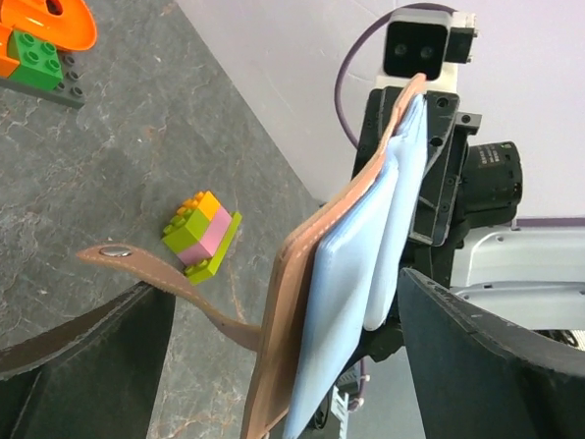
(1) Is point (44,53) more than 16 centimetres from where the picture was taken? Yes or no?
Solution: Yes
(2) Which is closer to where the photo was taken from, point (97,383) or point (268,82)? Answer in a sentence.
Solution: The closer one is point (97,383).
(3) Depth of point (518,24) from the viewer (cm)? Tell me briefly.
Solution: Depth: 57.5 centimetres.
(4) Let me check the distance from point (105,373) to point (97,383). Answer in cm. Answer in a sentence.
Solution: I get 0.4 centimetres.
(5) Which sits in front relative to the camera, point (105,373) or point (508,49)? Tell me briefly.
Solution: Point (105,373), by the look of it.
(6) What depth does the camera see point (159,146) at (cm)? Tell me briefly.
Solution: 43.6 centimetres from the camera.
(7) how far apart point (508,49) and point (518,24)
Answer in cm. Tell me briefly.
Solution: Straight line: 3.3 centimetres.
